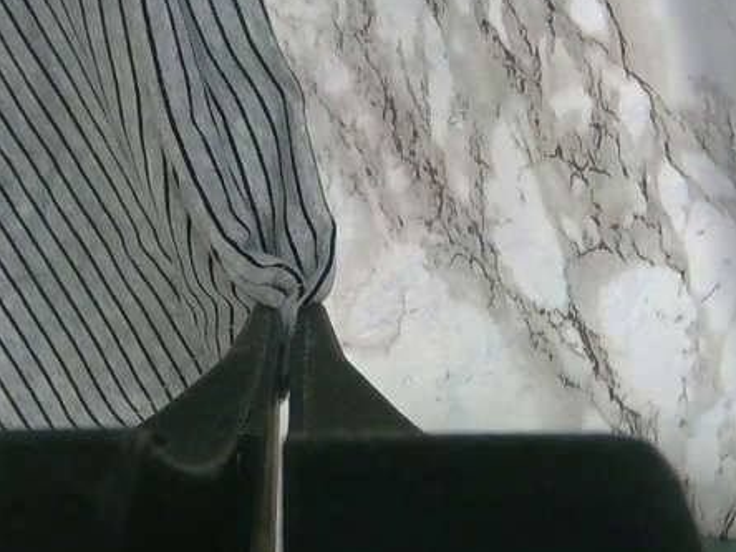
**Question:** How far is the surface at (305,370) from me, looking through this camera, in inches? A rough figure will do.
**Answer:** ~4 in

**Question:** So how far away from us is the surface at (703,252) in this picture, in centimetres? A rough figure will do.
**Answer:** ~27 cm

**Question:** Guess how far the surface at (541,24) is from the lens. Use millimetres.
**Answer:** ~235 mm

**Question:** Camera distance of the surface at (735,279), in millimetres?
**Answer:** ~280 mm

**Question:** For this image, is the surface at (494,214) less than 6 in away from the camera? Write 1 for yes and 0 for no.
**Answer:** 0

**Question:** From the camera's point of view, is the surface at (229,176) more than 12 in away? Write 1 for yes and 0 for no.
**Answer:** 0

